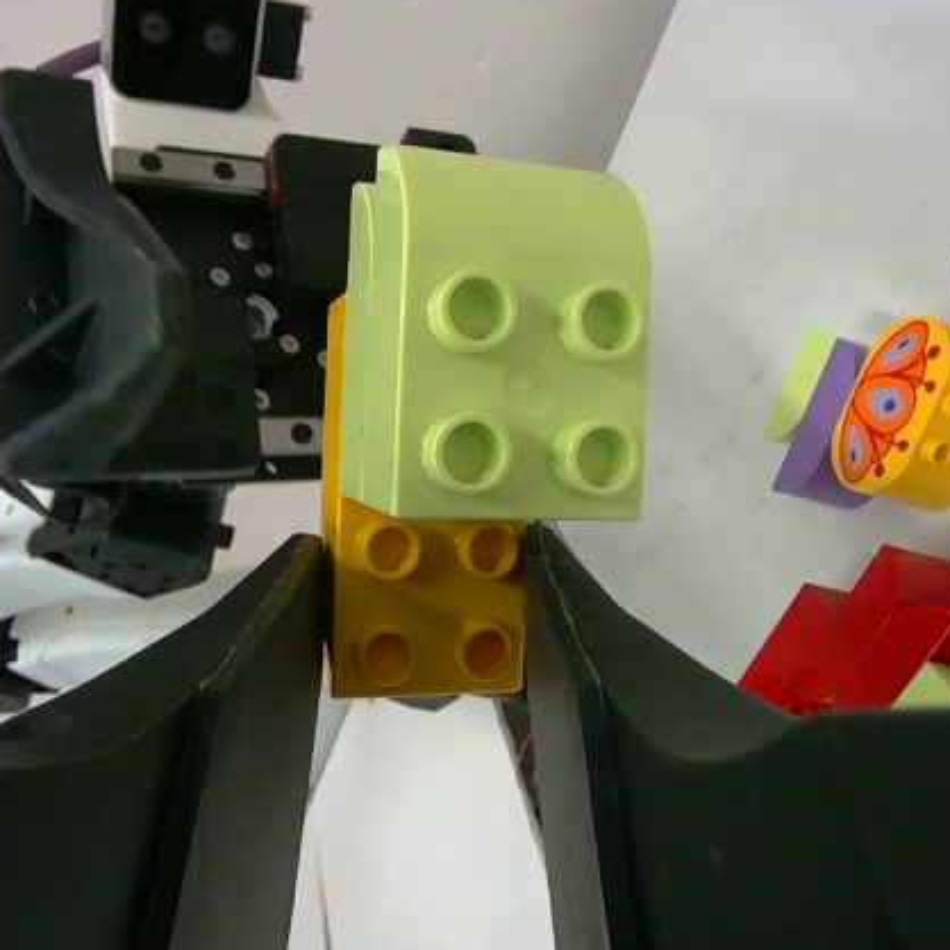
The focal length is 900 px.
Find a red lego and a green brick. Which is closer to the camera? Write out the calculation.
Red lego: pixel (846, 651), depth ≈ 29.4 cm
Green brick: pixel (496, 271), depth ≈ 10.8 cm
Comparison: 10.8 < 29.4
Closer: green brick
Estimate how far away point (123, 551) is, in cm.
34.6
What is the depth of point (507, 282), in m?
0.108
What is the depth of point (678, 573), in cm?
44.8
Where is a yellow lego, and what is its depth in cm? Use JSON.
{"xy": [926, 414], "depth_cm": 28.5}
